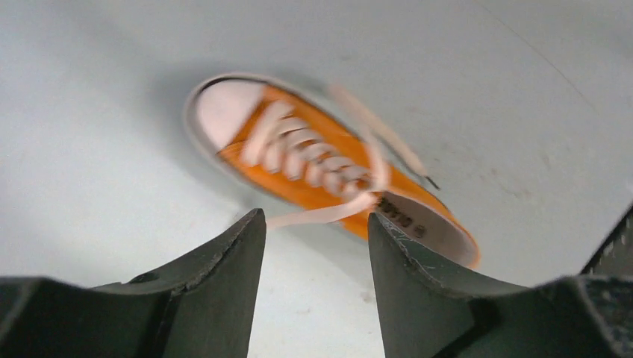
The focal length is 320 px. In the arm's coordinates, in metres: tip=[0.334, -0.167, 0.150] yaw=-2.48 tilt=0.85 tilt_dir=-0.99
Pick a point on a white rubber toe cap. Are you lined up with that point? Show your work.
White rubber toe cap: at (227, 101)
Spot straight below the gripper: (303, 198)
Gap right in the image ≈ -0.056 m
Gap up in the image ≈ 0.073 m
Image right, in the arm's axes = (cos(yaw), sin(yaw)) = (cos(-2.48), sin(-2.48)) = (-0.789, -0.614)
Image up, in the arm's axes = (-sin(yaw), cos(yaw)) = (0.614, -0.789)
Move = gap right · image right + gap up · image up = -0.056 · (-0.789, -0.614) + 0.073 · (0.614, -0.789) = (0.089, -0.023) m
New position = tip + move = (0.334, -0.167) + (0.089, -0.023) = (0.423, -0.190) m
Distance to move = √(0.089² + (-0.023)²) = 0.092 m
Lined up (within 0.02 m)? 0.092 ≥ 0.02, so no
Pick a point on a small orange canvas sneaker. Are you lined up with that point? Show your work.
Small orange canvas sneaker: at (257, 128)
Spot straight below the gripper: (303, 198)
Gap right in the image ≈ -0.033 m
Gap up in the image ≈ 0.051 m
Image right, in the arm's axes = (cos(yaw), sin(yaw)) = (cos(-2.48), sin(-2.48)) = (-0.789, -0.614)
Image up, in the arm's axes = (-sin(yaw), cos(yaw)) = (0.614, -0.789)
Move = gap right · image right + gap up · image up = -0.033 · (-0.789, -0.614) + 0.051 · (0.614, -0.789) = (0.057, -0.020) m
New position = tip + move = (0.334, -0.167) + (0.057, -0.020) = (0.391, -0.187) m
Distance to move = √(0.057² + (-0.020)²) = 0.060 m
Lined up (within 0.02 m)? 0.060 ≥ 0.02, so no
